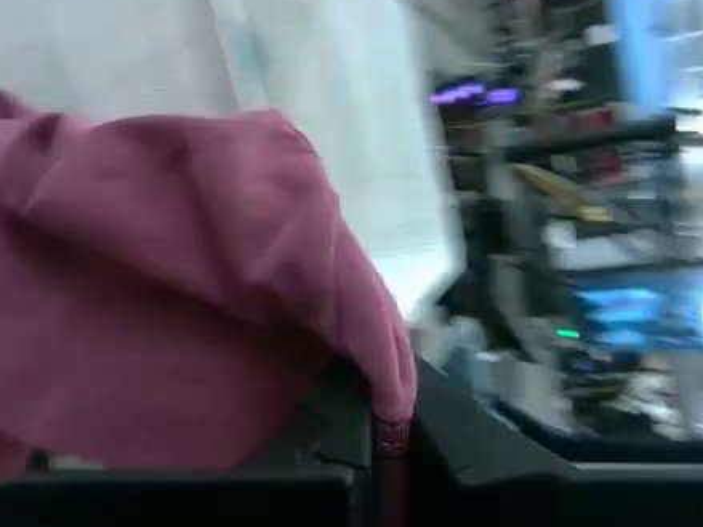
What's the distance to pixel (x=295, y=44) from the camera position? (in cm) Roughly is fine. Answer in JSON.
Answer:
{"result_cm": 52}
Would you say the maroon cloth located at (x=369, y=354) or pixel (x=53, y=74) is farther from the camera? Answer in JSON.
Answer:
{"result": "pixel (x=53, y=74)"}
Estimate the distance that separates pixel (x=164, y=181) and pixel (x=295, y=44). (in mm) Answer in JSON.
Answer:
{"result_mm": 474}
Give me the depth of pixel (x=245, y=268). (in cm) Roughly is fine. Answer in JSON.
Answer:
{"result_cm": 9}
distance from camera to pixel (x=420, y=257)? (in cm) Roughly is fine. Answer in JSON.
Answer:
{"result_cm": 53}
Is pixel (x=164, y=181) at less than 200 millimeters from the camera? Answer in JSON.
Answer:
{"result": true}
